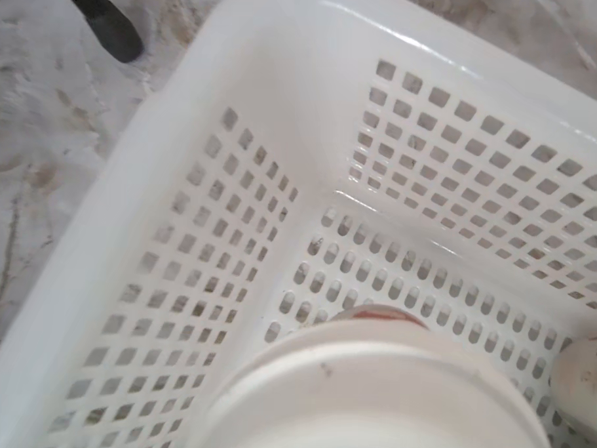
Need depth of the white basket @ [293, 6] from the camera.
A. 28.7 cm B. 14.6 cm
B.
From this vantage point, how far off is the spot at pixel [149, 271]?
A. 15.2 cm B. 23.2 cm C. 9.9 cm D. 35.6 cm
A.
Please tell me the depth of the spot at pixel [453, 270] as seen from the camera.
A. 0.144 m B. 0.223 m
B.
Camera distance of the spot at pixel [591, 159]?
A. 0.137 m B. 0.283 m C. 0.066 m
A.
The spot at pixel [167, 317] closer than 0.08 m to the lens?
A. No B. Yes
A.
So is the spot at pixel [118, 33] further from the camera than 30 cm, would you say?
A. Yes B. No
B.
